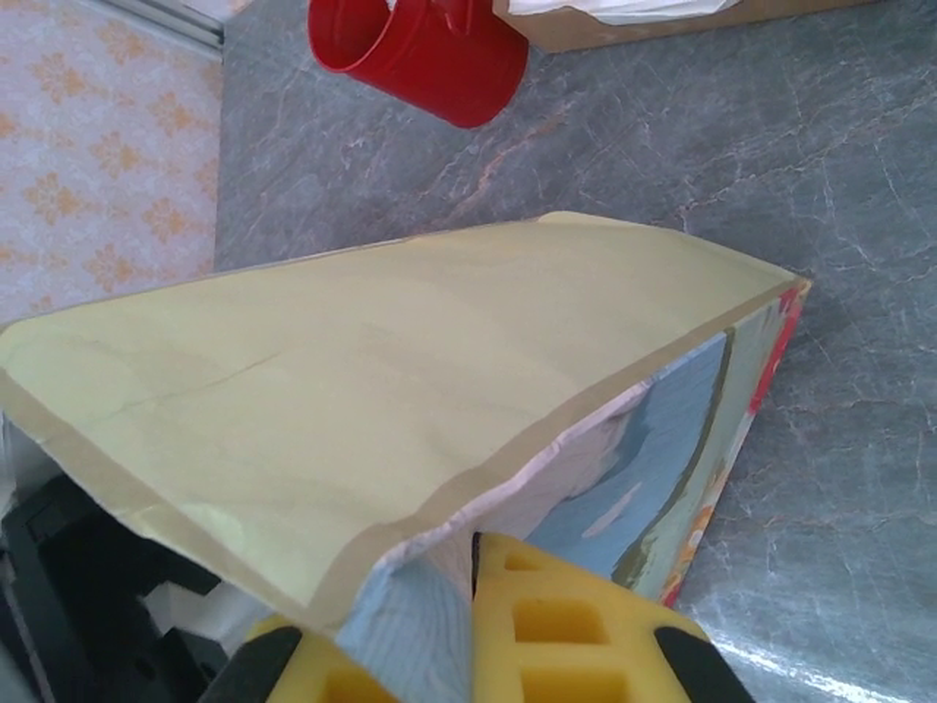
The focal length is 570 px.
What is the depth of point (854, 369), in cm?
26.5
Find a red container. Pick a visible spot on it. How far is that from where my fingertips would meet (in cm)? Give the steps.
Where the fingertips would meet: pixel (476, 562), depth ≈ 9.3 cm
Red container: pixel (441, 54), depth ≈ 35.1 cm
Ahead = object depth - fingertip depth = 35.1 - 9.3 = 25.8 cm
Right of the fingertips ≈ -2.1 cm
Down from the fingertips ≈ -21.5 cm
Straight-line distance = sqrt(ahead^2 + right^2 + down^2) = sqrt(25.8^2 + (-2.1)^2 + (-21.5)^2) = 33.6 cm
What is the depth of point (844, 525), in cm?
26.6
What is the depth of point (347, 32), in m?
0.387
